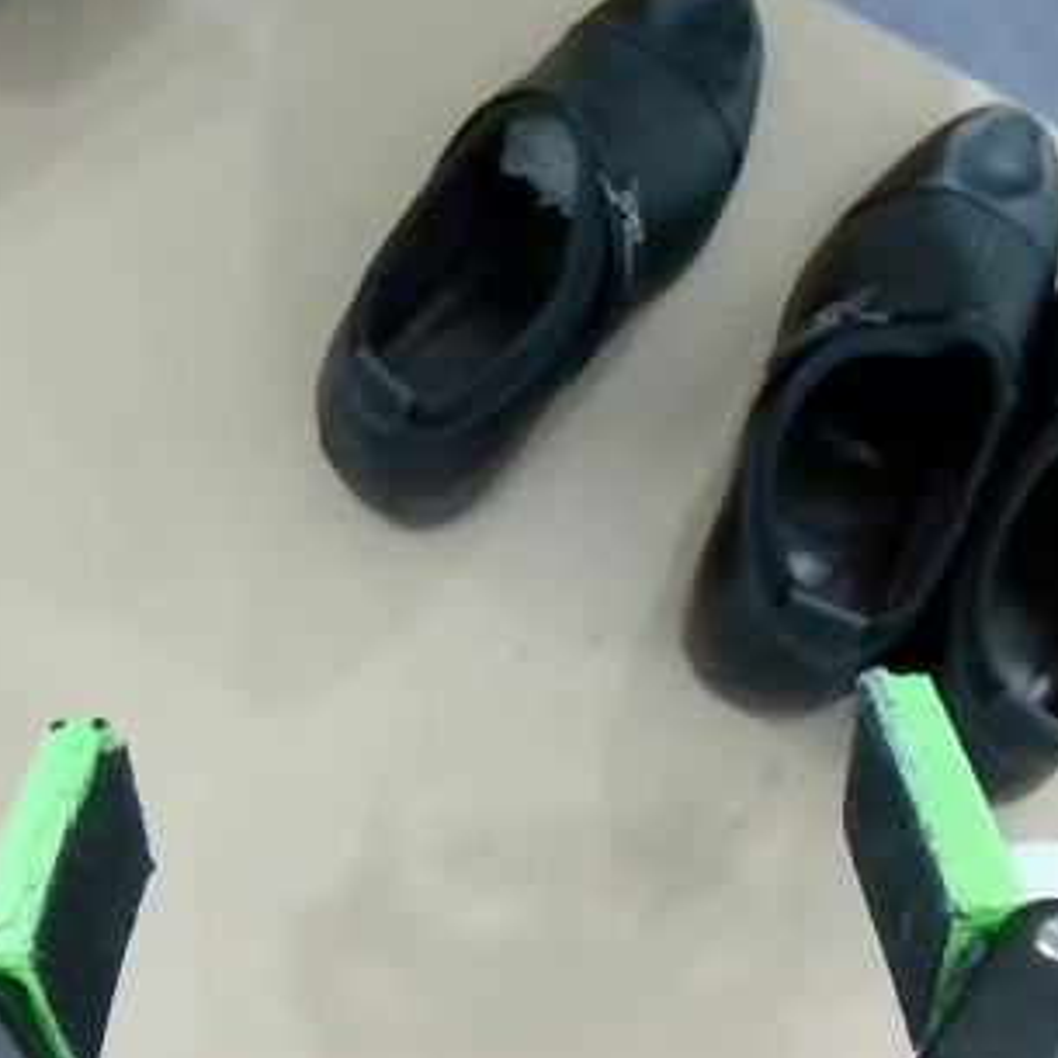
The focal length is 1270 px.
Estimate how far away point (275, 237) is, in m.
0.50
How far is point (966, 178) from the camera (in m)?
0.46
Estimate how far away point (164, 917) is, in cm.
41.5
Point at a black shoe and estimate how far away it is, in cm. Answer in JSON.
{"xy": [584, 185], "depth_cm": 40.3}
